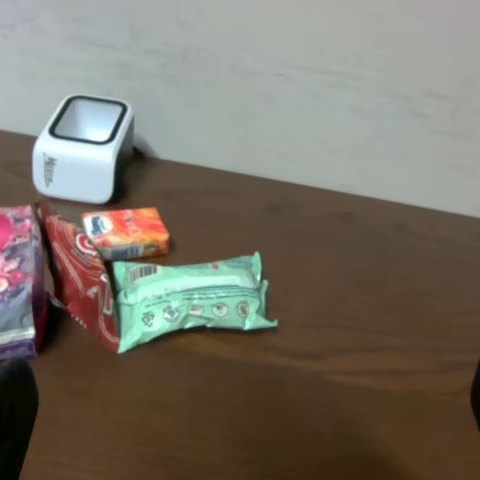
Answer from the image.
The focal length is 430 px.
Operator: Would moving the gripper ahead by 100mm carry its fingertips past the small orange packet at pixel (126, 232)? (yes/no)
Robot: no
Operator: In the photo, do the fingertips sit to the right or to the left of the mint-green packet at pixel (174, 299)?
Robot: right
Operator: Need to move the gripper away from the small orange packet at pixel (126, 232) — which way sideways should it go?
Robot: right
